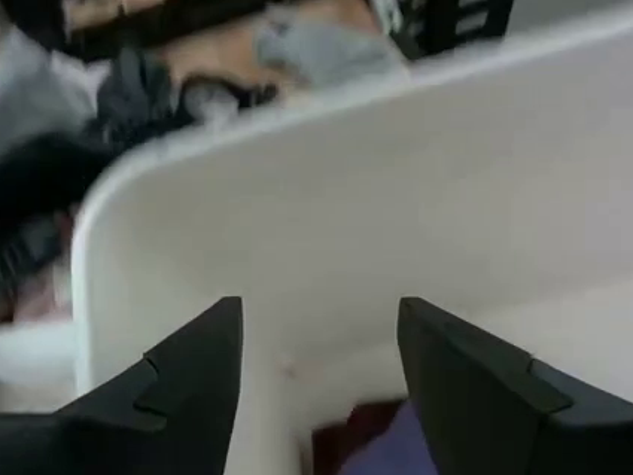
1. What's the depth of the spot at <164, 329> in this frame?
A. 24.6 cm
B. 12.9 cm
B. 12.9 cm
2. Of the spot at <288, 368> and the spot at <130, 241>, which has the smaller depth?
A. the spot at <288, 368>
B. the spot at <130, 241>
B. the spot at <130, 241>
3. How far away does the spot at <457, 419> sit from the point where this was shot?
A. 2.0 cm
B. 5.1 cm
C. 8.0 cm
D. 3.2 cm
C. 8.0 cm
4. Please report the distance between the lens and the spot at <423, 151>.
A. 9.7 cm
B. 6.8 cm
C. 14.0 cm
C. 14.0 cm
